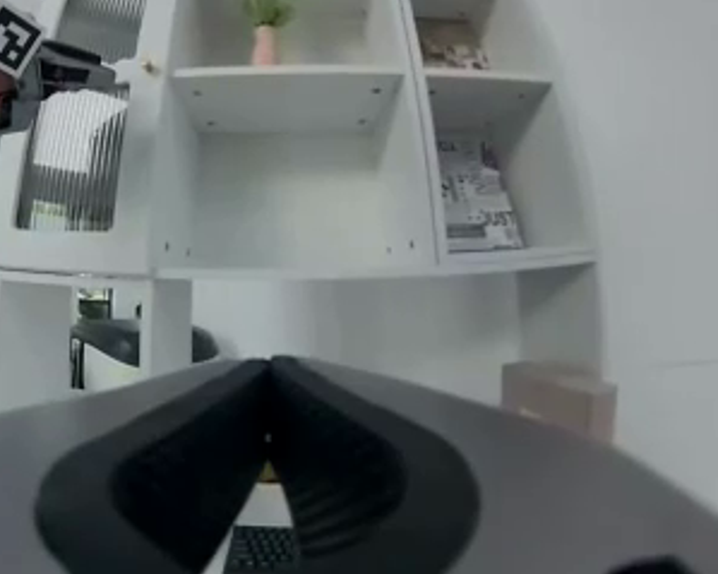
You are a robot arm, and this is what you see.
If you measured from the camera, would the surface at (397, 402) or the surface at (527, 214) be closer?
the surface at (397, 402)
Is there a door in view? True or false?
true
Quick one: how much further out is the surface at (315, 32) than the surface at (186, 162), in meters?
0.131 m
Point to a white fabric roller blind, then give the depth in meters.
white fabric roller blind not visible
